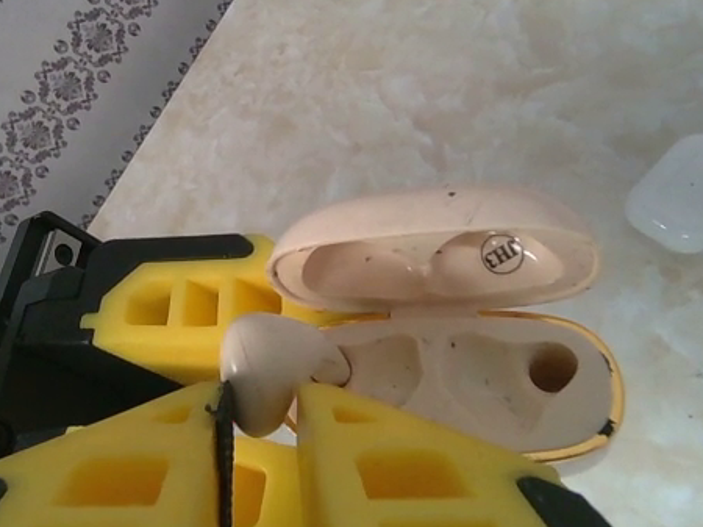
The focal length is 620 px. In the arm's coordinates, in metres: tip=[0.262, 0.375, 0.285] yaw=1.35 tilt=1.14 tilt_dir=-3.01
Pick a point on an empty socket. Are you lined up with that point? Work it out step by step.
Empty socket: pixel (553, 369)
Where the gripper would land if lowered straight down: (265, 412)
Gap right in the image ≈ 0.036 m
Gap up in the image ≈ 0.008 m
Image right, in the arm's axes = (cos(yaw), sin(yaw)) = (cos(1.35), sin(1.35)) = (0.219, 0.976)
Image up, in the arm's axes = (-sin(yaw), cos(yaw)) = (-0.976, 0.219)
Move = gap right · image right + gap up · image up = 0.036 · (0.219, 0.976) + 0.008 · (-0.976, 0.219) = (0.000, 0.037) m
Goal = tip + move = (0.262, 0.375) + (0.000, 0.037) = (0.262, 0.412) m
Distance to move = √(0.000² + 0.037²) = 0.037 m
Lined up (within 0.02 m)? 0.037 ≥ 0.02, so no
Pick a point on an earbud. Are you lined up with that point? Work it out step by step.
Earbud: pixel (264, 369)
Where the gripper would land if lowered straight down: (265, 412)
Gap right in the image ≈ 0.005 m
Gap up in the image ≈ 0.005 m
Image right, in the arm's axes = (cos(yaw), sin(yaw)) = (cos(1.35), sin(1.35)) = (0.219, 0.976)
Image up, in the arm's axes = (-sin(yaw), cos(yaw)) = (-0.976, 0.219)
Move = gap right · image right + gap up · image up = 0.005 · (0.219, 0.976) + 0.005 · (-0.976, 0.219) = (-0.004, 0.006) m
Goal = tip + move = (0.262, 0.375) + (-0.004, 0.006) = (0.258, 0.381) m
Distance to move = √((-0.004)² + 0.006²) = 0.007 m
Lined up (within 0.02 m)? 0.007 < 0.02, so yes
